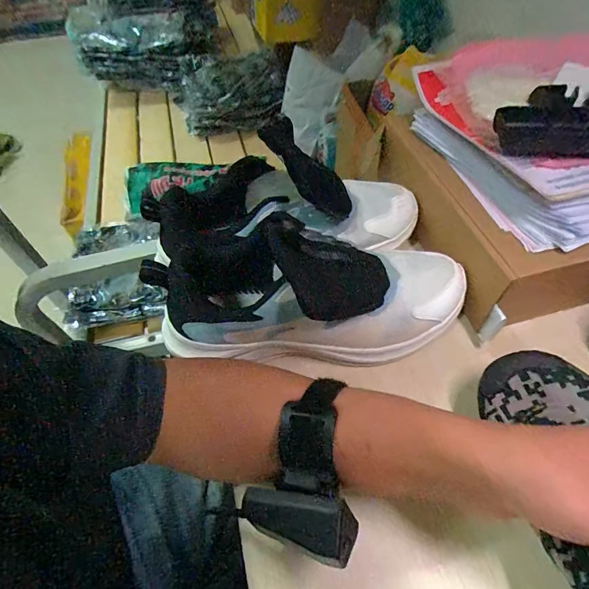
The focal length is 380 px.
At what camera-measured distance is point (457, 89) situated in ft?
1.33

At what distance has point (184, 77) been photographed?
1197 mm

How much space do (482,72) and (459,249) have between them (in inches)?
7.33

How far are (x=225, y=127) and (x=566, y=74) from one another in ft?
3.16

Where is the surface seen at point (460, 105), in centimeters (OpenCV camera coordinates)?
(17.3, -19.7, 39.6)

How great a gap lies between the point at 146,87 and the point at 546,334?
4.768 feet

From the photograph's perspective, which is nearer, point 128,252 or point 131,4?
point 128,252

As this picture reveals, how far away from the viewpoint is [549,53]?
1.351 feet

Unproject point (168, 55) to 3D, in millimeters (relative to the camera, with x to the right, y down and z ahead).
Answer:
(-398, -756, 1203)

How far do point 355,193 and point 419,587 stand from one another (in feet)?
1.12

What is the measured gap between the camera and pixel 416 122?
0.42m

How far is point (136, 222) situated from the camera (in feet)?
3.00

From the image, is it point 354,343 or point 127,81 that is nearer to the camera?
point 354,343

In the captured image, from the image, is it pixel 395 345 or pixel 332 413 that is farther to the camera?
pixel 395 345

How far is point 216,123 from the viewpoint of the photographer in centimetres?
115.4

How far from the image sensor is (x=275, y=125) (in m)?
1.17

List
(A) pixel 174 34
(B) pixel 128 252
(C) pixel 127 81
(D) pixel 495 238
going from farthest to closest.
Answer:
(C) pixel 127 81
(A) pixel 174 34
(B) pixel 128 252
(D) pixel 495 238

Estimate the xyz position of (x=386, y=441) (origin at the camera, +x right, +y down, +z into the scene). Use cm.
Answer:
(5.5, 8.8, 22.9)

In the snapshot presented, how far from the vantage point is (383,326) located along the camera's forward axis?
330mm

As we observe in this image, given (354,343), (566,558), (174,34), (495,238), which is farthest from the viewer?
(174,34)

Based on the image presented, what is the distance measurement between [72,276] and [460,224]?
1.728 ft

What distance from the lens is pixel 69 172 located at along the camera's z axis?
1.33 metres

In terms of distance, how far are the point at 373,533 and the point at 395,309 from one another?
0.562ft
